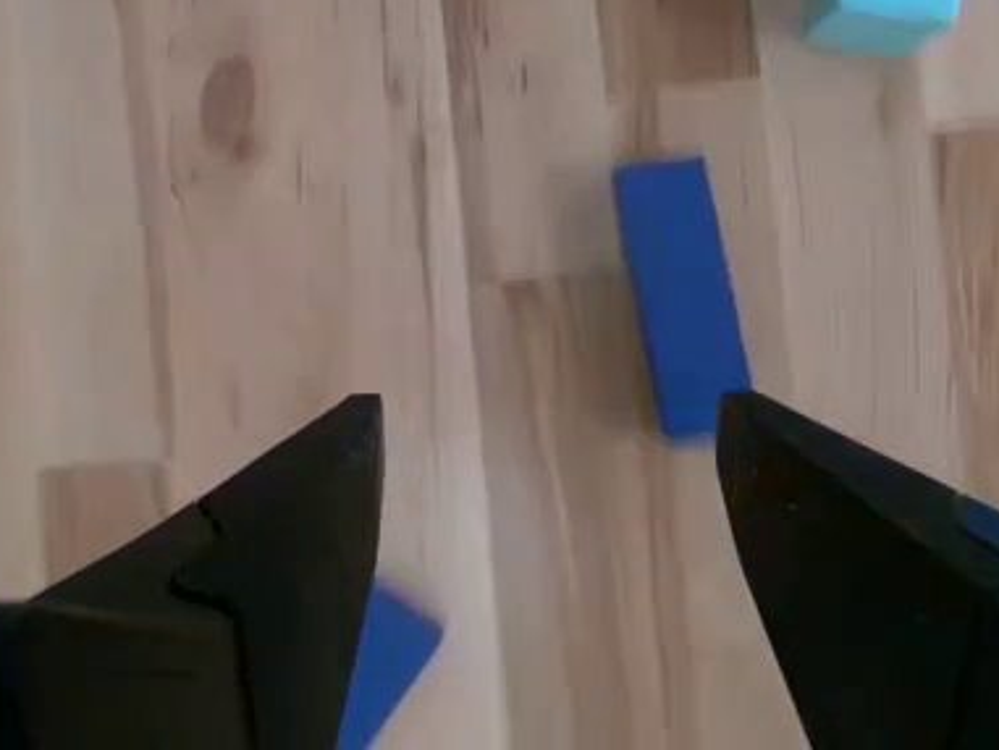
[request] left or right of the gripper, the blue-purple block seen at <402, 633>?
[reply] Left for the blue-purple block seen at <402, 633>.
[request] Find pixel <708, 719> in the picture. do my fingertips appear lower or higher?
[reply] In the picture, the fingertips appear higher than pixel <708, 719>.
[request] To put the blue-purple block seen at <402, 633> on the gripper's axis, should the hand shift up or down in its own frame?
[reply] Shift down.
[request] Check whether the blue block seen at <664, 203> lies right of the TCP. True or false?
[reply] True
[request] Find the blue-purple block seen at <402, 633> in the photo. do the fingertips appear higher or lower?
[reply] The fingertips are higher in the photo.
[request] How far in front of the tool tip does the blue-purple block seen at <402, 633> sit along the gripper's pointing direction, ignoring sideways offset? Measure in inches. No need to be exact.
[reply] Close to 3 inches.
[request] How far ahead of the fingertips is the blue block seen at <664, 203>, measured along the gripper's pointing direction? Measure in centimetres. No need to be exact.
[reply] Approx. 12 centimetres.
